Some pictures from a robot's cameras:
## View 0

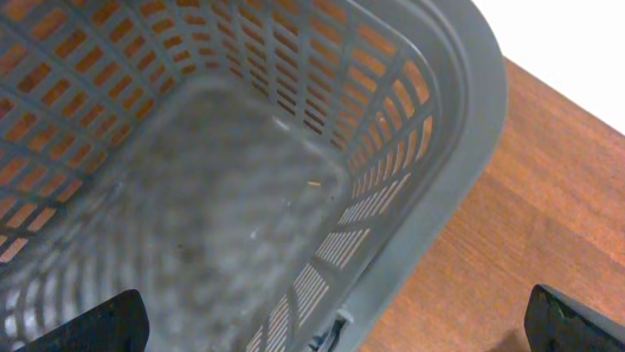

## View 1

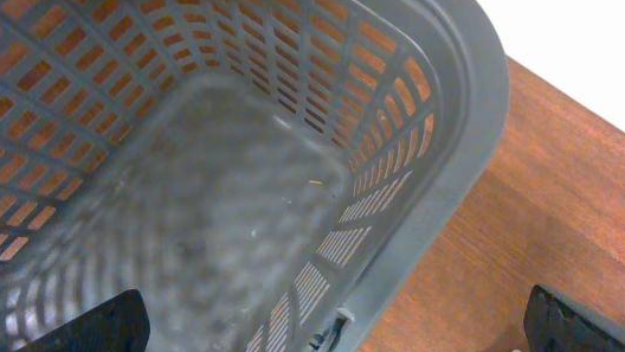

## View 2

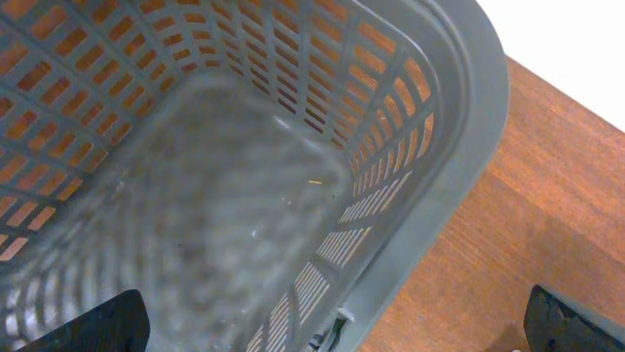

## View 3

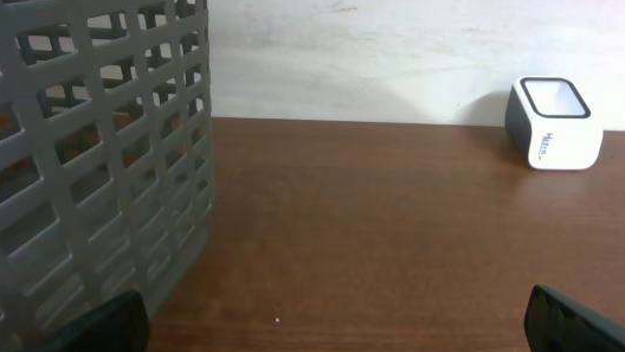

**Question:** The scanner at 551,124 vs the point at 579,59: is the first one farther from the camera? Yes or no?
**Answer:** No

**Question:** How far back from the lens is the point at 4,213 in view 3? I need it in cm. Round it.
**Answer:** 16 centimetres.

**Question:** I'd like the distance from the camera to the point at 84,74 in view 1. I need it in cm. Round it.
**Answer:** That's 32 centimetres.

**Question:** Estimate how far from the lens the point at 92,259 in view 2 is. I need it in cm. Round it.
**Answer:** The point at 92,259 in view 2 sits about 41 centimetres away.

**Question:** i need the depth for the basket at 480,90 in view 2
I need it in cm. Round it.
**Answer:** About 16 centimetres from the camera.

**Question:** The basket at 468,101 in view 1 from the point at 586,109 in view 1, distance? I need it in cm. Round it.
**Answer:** It comes to 41 centimetres.

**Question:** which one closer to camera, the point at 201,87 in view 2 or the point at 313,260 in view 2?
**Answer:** The point at 313,260 in view 2, I think.

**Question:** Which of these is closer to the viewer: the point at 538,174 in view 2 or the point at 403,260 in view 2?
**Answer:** That's the point at 403,260 in view 2.

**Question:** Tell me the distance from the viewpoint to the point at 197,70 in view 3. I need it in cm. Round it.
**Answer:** 27 centimetres or so.

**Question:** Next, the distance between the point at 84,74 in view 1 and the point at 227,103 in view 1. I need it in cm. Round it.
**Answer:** Somewhere around 15 centimetres.

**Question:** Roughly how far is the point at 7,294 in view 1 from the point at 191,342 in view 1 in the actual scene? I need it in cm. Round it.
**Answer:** I'd say 19 centimetres.

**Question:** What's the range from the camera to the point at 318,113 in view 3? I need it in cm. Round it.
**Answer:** I'd estimate 63 centimetres.

